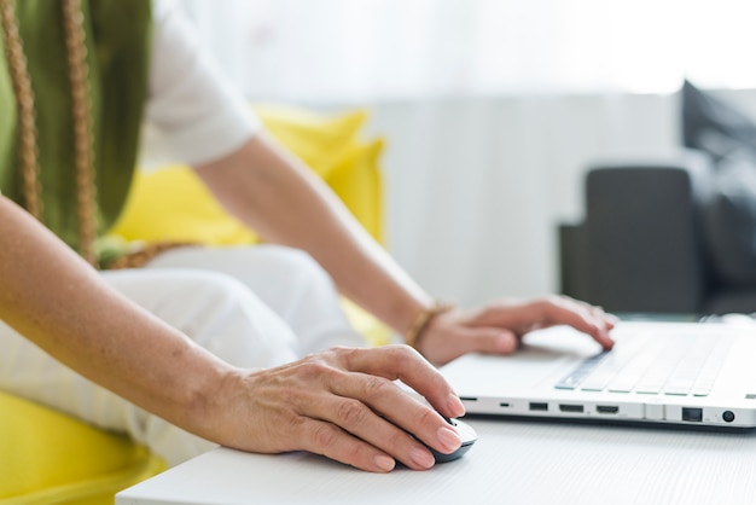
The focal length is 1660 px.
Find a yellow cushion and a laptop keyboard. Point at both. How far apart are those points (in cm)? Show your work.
Yellow cushion: at (214, 226), depth: about 251.6 cm
Laptop keyboard: at (653, 366), depth: about 131.2 cm
Gap in the image plane: about 48.4 cm
Depth gap = 251.6 - 131.2 = 120.4 cm
Distance = sqrt(gap in the image plane^2 + depth gap^2) = sqrt(48.4^2 + 120.4^2) = 129.8 cm
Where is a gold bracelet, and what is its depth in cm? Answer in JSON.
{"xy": [424, 323], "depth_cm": 158.2}
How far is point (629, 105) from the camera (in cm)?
313.3
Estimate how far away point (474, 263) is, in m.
3.269
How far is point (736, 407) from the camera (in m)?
1.172
